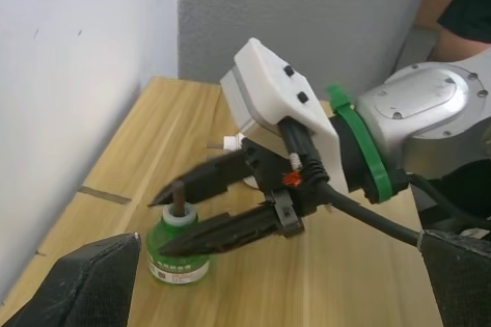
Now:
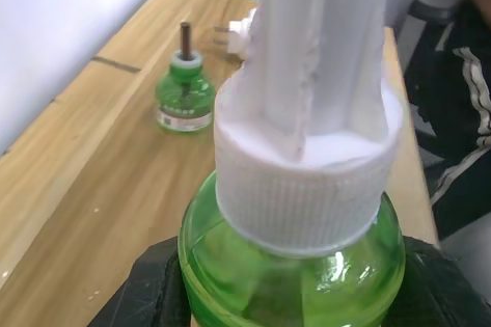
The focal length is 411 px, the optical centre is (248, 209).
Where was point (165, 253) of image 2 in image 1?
on the gripper
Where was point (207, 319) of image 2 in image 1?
on the gripper
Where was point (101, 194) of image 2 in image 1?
out of view
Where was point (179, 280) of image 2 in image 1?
on the gripper
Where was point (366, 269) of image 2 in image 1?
moved
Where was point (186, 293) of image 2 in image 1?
on the gripper
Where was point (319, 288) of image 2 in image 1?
out of view
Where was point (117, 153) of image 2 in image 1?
hidden
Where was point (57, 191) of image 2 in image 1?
out of view
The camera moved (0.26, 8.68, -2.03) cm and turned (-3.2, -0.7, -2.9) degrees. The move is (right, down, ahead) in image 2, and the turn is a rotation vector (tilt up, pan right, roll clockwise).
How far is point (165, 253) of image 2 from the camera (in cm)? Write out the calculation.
Same point in image 1: it moves with the camera, so can't triangulate
Depth: about 7.7 cm
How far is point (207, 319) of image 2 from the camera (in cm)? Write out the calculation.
Same point in image 1: it moves with the camera, so can't triangulate
Depth: about 7.4 cm
